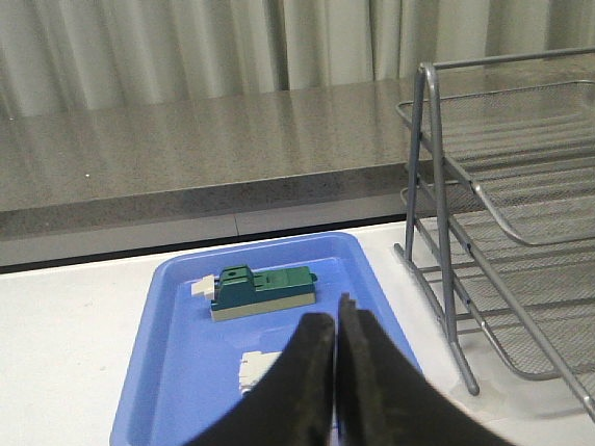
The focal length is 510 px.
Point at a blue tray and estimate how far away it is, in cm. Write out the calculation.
Pixel: (181, 382)
Opposite edges: (127, 373), (377, 281)
Size in pixels = √((377 - 127)² + (373 - 281)²) = 266 px
True size ≈ 26.4 cm
Depth = focal length × true size / size in pixels = 510 × 26.4 / 266 = 50.6 cm
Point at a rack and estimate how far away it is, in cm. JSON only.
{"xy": [555, 267], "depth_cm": 60.4}
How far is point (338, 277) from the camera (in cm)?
63.1
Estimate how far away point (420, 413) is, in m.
0.070
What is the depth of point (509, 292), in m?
0.369
